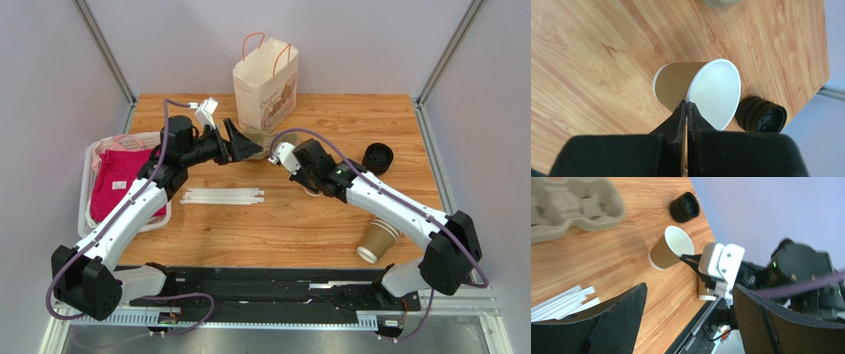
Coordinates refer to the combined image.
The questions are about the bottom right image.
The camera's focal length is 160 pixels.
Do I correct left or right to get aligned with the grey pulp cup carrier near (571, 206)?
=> I'd say left.
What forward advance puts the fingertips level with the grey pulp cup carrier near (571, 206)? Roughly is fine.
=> Something like 18 cm.
